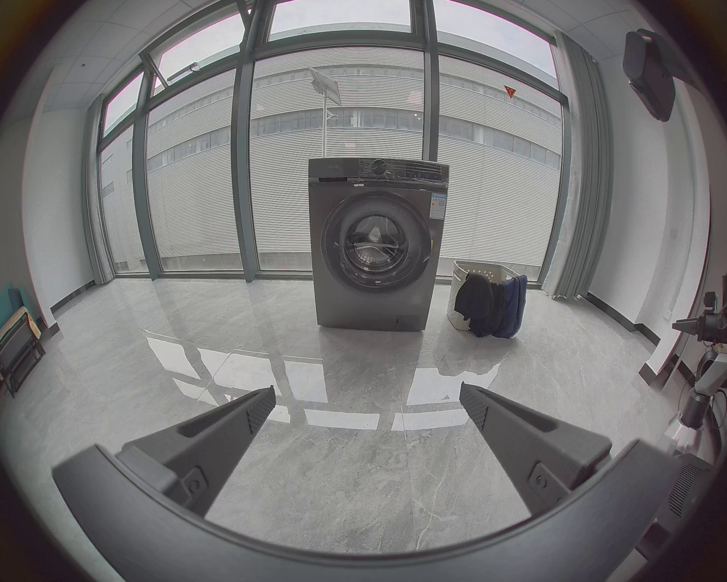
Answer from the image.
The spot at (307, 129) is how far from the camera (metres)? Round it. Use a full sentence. The spot at (307, 129) is at a depth of 1.20m.
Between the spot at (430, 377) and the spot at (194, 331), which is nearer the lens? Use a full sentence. For the spot at (194, 331) versus the spot at (430, 377), closer to the camera is the spot at (430, 377).
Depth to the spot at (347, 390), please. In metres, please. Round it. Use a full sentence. The spot at (347, 390) sits 0.70m from the camera.
